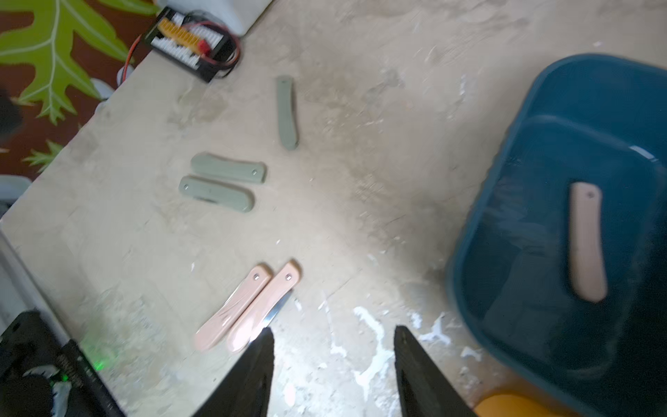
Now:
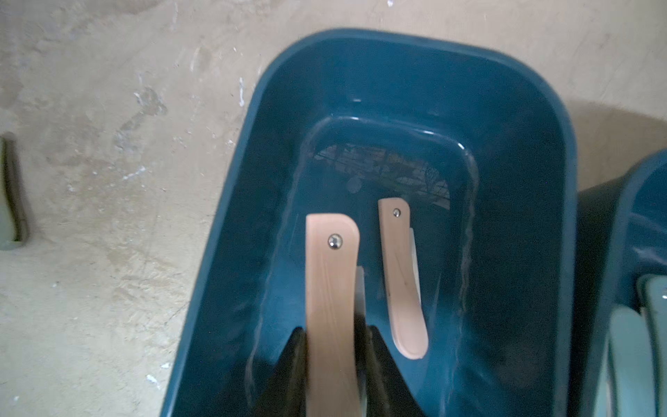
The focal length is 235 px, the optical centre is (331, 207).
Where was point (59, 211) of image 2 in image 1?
[320, 134]
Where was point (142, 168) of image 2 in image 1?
[381, 119]
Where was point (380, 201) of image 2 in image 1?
[576, 184]
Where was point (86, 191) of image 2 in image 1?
[340, 126]
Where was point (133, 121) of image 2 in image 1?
[378, 87]
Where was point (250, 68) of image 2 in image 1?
[471, 70]
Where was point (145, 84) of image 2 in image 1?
[390, 65]
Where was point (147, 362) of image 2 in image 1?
[369, 246]
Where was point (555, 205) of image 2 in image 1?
out of view
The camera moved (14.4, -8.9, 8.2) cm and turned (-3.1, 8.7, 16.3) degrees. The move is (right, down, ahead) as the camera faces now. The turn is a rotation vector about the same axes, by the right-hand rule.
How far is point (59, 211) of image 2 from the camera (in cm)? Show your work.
Match in image 1: (320, 134)
Lens distortion: small
Without the rotation = (320, 134) rotated by (3.1, -8.7, -16.3) degrees = (261, 129)
Disparity in x = 261 − 59 = 202 px
Pixels from centre = 261 − 331 = -70 px
Depth = (focal length × move right − pixels from centre × move ahead) / disparity = (235 × 14.4 − (-70) × 8.2) / 202 = (3384 − (-574)) / 202 = 3958 / 202 = 19.6 cm
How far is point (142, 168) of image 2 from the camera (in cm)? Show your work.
Match in image 1: (381, 119)
Lens distortion: small
Without the rotation = (381, 119) rotated by (3.1, -8.7, -16.3) degrees = (317, 100)
Disparity in x = 317 − 142 = 175 px
Pixels from centre = 317 − 331 = -14 px
Depth = (focal length × move right − pixels from centre × move ahead) / disparity = (235 × 14.4 − (-14) × 8.2) / 175 = (3384 − (-114.8)) / 175 = 3498.8 / 175 = 20.0 cm
